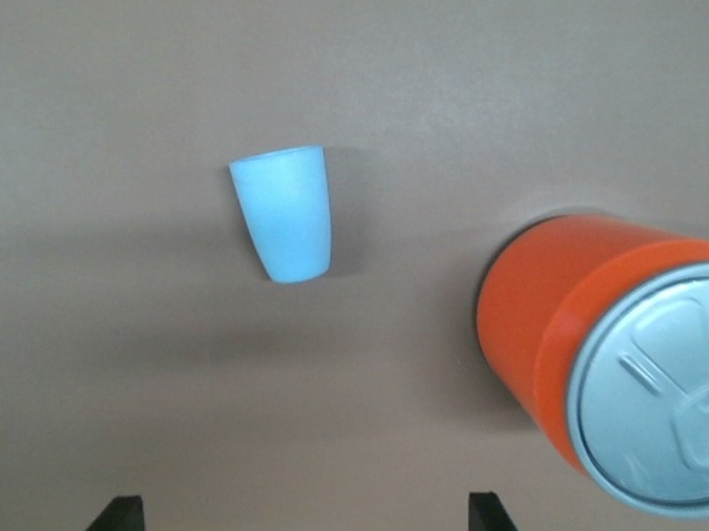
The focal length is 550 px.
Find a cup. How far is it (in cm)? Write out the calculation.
Location: (281, 185)
Edges: (274, 151), (300, 281)
Span in the image = sqrt((300 - 274)^2 + (281 - 151)^2) = 133 px
Physical span: about 10.8 cm
Depth = focal length * physical span / span in the image = 550 * 10.8 / 133 = 44.7 cm
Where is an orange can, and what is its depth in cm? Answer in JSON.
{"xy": [642, 340], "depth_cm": 31.9}
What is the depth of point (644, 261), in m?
0.329
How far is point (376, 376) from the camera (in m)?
0.536
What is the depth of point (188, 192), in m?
0.496
